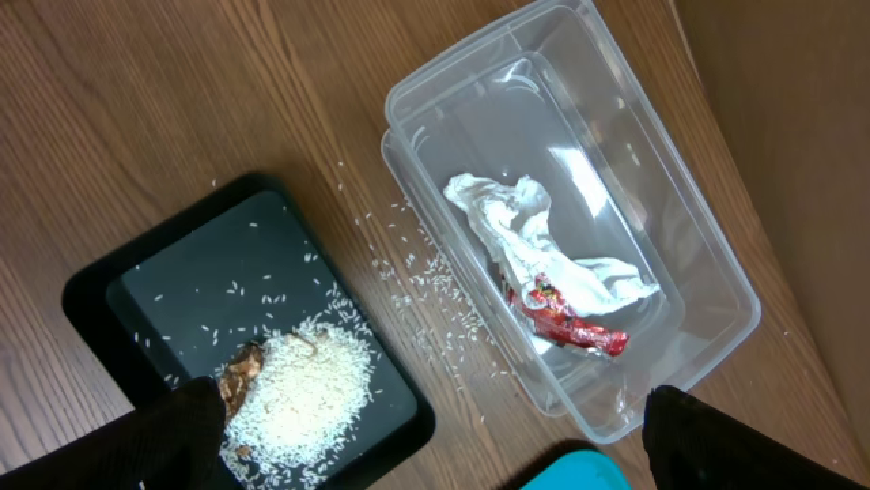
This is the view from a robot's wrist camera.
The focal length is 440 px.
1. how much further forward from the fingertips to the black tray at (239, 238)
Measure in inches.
Approximately 10.8 in.
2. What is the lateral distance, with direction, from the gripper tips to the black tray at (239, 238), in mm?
172 mm to the left.
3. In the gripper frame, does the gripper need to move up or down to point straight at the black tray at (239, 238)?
Down.
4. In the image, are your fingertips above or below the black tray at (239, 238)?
Below.
